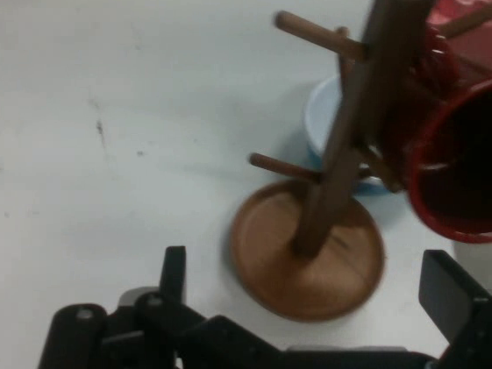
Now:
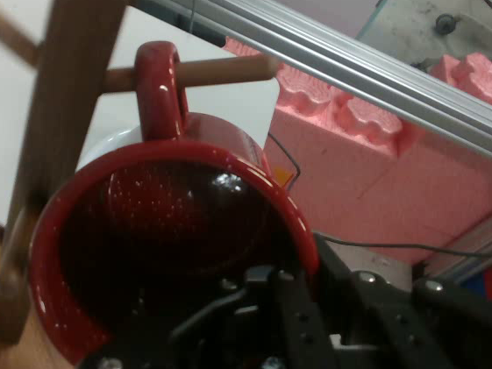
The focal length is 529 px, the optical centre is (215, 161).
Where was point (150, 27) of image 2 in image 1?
out of view
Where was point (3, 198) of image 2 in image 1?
[248, 162]
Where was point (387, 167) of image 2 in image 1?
out of view
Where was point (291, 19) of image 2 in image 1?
out of view
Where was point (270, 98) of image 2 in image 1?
hidden
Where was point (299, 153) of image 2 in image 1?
hidden
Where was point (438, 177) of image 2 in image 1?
out of view
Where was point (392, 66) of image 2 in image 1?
out of view
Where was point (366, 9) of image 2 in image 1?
out of view
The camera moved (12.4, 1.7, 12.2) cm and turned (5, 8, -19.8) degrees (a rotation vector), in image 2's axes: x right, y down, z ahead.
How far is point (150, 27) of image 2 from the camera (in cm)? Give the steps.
Match in image 1: out of view, so can't triangulate
Depth ~ 63.4 cm
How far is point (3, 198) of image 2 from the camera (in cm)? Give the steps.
Match in image 1: (248, 162)
Lens distortion: small
Corrected for the turn = (248, 162) rotated by (-5, -8, 19.8) degrees = (165, 206)
Shift in x = 165 - 3 = 162 px
Pixels from centre = 165 - 215 = -50 px
Depth = (focal length * move right - pixels from centre * move ahead) / shift = (529 * 12.4 - (-50) * 12.2) / 162 = (6559.6 - (-610)) / 162 = 7169.6 / 162 = 44.3 cm
